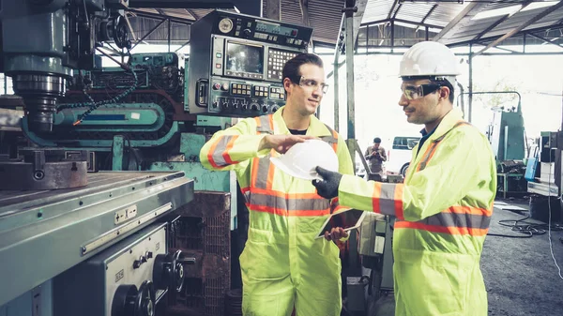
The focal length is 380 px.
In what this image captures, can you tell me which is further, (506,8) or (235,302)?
(506,8)

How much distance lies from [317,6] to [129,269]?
5.99 m

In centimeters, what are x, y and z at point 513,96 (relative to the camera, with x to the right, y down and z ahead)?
(760, -203, 1251)

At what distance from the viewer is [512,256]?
4.13 metres

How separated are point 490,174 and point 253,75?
134 cm

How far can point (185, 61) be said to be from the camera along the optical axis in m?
2.27

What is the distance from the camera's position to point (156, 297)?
128 centimetres

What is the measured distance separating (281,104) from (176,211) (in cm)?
85

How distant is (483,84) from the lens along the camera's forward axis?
1175 centimetres

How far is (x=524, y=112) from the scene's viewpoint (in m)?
10.9

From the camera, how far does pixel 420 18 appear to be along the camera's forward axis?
9.28m

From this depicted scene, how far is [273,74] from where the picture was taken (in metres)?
2.20

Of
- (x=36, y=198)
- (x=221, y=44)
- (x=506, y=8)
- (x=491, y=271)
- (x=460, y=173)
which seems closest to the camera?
(x=36, y=198)

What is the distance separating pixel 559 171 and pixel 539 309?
282 centimetres

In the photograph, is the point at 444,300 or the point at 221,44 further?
the point at 221,44

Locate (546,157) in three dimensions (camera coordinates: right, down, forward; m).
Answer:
(4.40, -0.02, 6.34)

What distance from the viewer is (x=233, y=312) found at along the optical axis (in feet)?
6.89

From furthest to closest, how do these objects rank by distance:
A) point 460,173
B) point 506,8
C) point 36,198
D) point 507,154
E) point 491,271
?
point 507,154 → point 506,8 → point 491,271 → point 460,173 → point 36,198

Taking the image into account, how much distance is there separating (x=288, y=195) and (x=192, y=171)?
0.83m

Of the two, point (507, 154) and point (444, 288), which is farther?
point (507, 154)

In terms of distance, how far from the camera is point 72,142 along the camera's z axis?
234 cm

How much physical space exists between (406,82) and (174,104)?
54.4 inches

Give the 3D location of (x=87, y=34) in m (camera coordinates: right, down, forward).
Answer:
(-0.62, -0.40, 1.22)
